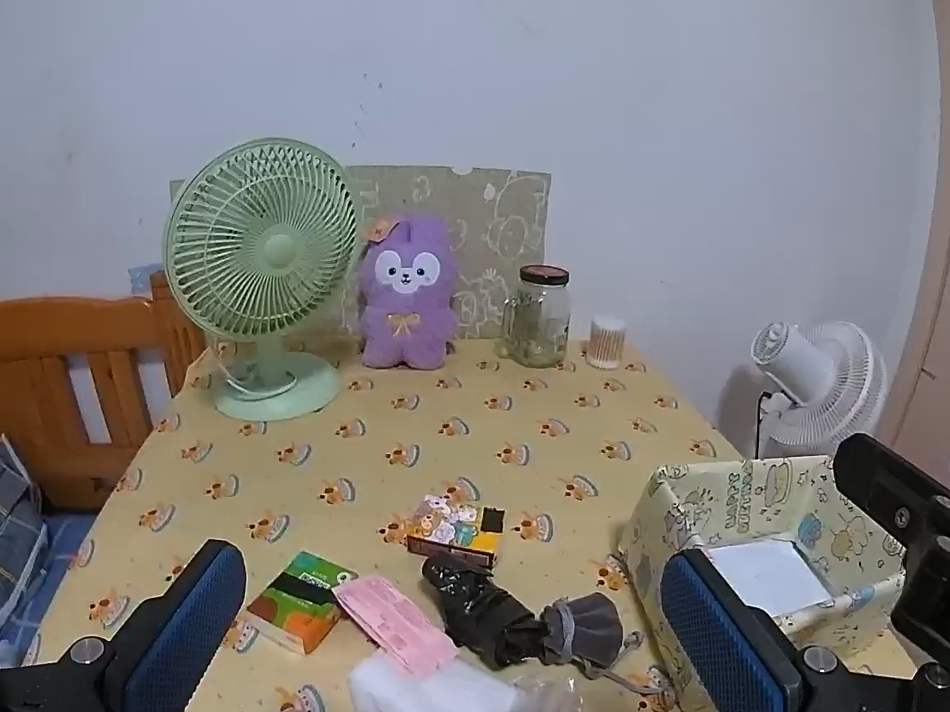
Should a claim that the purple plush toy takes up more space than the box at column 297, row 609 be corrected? no
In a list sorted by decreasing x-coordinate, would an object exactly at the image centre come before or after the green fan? before
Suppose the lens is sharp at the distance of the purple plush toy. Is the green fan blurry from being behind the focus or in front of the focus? in front of the focus
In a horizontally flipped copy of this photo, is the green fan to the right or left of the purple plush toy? right
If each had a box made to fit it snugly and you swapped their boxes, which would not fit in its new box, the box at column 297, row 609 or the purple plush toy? the purple plush toy
